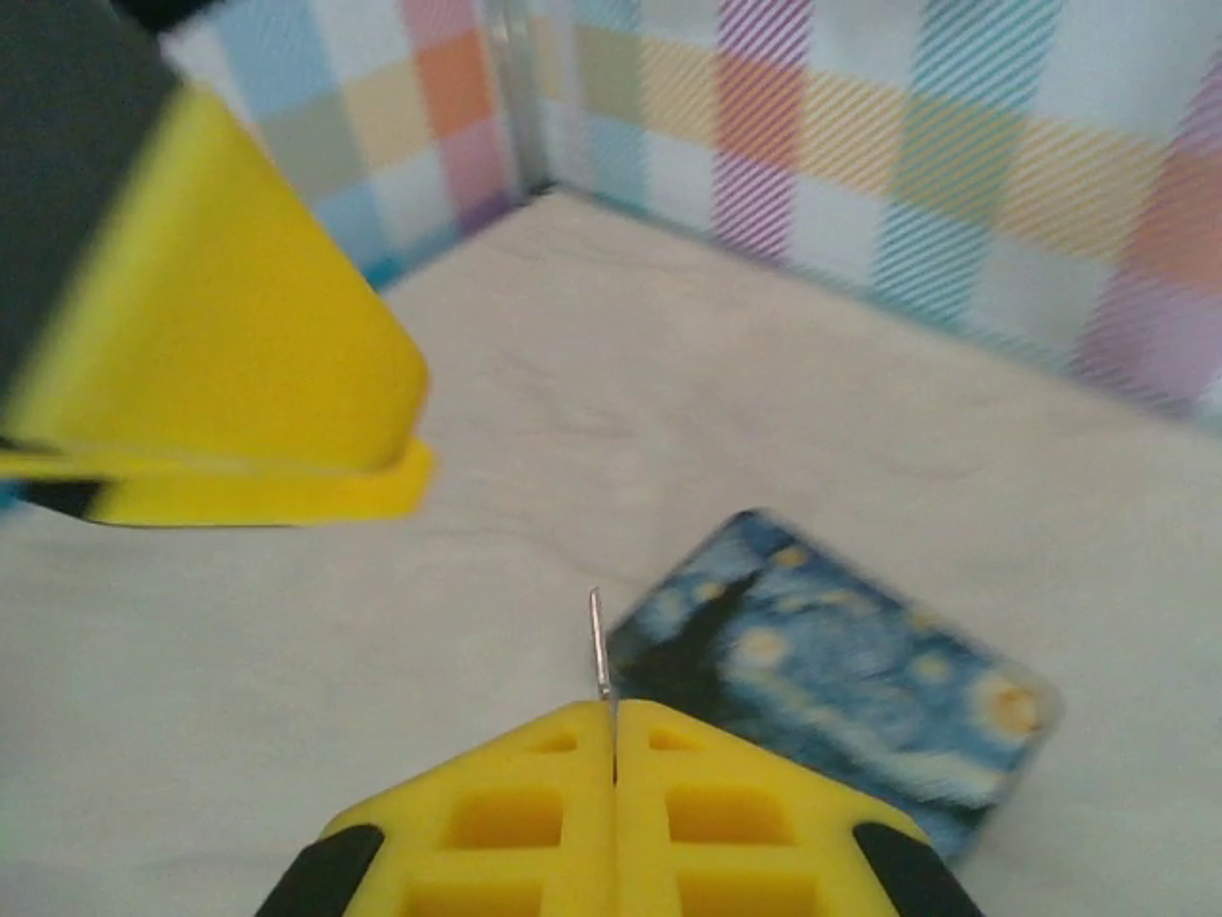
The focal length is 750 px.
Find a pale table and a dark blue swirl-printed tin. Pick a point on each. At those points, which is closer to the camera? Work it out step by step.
Pale table: pixel (802, 402), depth ≈ 57.5 cm
Dark blue swirl-printed tin: pixel (841, 698), depth ≈ 33.7 cm
Comparison: 33.7 < 57.5
Answer: dark blue swirl-printed tin
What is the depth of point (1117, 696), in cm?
39.8
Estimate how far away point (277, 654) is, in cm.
47.2
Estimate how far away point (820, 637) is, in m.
0.359
